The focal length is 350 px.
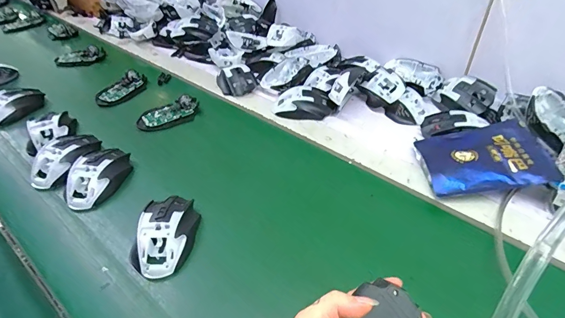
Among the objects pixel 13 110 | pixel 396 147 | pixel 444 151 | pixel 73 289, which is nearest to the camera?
pixel 73 289

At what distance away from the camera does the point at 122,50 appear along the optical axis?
885 mm

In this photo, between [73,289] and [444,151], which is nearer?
[73,289]

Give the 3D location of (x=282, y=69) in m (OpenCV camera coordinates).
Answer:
(0.000, -0.189, 0.746)

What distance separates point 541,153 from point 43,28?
128.9 cm

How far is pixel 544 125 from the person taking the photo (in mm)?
533

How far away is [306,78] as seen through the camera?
27.95 inches

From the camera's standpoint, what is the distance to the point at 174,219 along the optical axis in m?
0.441

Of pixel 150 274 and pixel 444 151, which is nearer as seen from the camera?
pixel 150 274

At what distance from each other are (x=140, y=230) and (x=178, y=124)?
27.9 cm

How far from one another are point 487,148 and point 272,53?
0.474m

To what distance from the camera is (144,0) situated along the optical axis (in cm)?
92.6

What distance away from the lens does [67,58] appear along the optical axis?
0.865 metres

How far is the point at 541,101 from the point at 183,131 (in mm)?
611

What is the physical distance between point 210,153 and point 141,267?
0.325 m

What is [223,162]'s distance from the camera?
72.4 centimetres

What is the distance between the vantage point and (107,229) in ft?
1.560

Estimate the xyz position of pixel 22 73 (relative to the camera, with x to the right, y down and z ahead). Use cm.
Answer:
(-60.8, -20.0, 82.2)

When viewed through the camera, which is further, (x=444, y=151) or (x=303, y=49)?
(x=303, y=49)

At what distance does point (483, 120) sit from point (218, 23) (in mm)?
638

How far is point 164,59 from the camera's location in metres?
0.865

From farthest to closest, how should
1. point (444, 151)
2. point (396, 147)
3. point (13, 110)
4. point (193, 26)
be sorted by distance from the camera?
point (193, 26) > point (13, 110) > point (396, 147) > point (444, 151)

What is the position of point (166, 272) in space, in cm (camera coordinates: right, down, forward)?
(-13.7, 13.4, 41.6)
